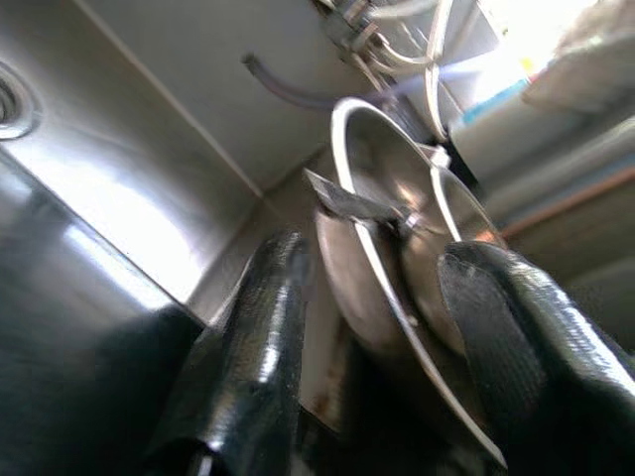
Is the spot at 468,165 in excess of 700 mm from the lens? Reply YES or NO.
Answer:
NO
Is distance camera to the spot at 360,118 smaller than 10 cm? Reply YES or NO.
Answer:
NO
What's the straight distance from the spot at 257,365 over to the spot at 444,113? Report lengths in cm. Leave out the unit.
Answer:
51.2
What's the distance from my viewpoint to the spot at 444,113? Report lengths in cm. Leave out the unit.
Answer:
50.8
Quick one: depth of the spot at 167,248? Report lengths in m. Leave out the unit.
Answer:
0.416
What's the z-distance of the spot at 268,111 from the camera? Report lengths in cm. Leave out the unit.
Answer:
50.6
